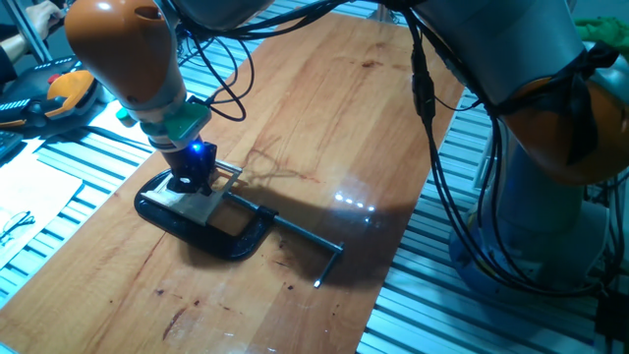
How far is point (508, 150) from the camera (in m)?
0.682
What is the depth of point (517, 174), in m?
0.669
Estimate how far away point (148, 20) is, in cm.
59.4
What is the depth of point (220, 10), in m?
0.520
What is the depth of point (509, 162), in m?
0.679
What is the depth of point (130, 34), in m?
0.573
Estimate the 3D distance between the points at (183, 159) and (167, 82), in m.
0.170
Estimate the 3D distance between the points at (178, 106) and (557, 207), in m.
0.587
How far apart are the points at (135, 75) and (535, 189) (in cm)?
58.7
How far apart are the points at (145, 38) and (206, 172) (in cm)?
34.2
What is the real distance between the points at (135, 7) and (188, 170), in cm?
32.9
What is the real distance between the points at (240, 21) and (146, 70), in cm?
16.0
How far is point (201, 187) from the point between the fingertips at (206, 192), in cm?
4.2
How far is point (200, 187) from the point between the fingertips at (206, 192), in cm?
4.7
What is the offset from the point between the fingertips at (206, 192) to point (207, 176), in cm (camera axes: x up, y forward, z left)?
3.2, -3.5, -1.0
